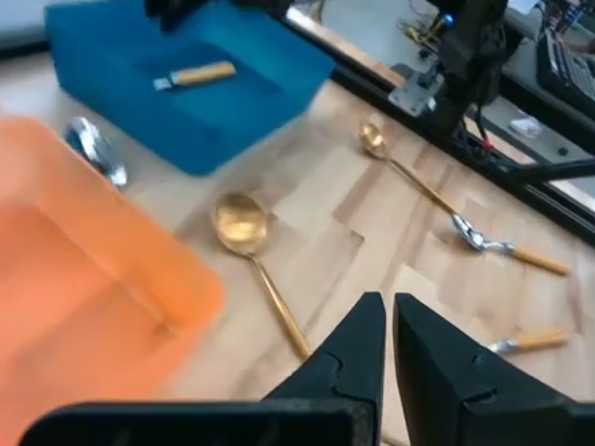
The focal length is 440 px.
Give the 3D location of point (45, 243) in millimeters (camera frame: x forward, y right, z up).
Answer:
(315, -169, -14)

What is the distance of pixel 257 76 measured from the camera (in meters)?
0.58

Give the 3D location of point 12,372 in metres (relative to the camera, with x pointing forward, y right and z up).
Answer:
(0.254, -0.154, -0.082)

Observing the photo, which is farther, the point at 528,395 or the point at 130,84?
the point at 130,84

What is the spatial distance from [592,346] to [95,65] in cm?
56.0

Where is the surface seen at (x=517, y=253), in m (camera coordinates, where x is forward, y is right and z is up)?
(0.505, 0.269, -0.038)

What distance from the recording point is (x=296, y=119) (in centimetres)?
54.7

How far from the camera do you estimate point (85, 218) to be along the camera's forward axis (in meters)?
0.31

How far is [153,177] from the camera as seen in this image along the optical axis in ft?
1.29

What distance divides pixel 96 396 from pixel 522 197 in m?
0.59

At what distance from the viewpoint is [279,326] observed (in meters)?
0.33

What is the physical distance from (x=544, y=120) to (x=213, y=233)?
819 mm

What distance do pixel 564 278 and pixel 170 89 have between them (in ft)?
1.70

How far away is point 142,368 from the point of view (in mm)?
276

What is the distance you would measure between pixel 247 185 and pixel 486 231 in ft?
0.99

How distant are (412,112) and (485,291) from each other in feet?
1.02

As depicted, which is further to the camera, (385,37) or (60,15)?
(385,37)

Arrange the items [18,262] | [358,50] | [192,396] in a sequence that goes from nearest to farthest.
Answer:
[192,396]
[18,262]
[358,50]

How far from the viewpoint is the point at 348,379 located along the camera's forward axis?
0.06 m

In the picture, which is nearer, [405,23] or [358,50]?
[358,50]

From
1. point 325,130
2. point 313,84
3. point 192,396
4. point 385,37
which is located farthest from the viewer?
point 385,37

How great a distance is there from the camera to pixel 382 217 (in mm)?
468

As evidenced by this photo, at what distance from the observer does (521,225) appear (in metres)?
0.57
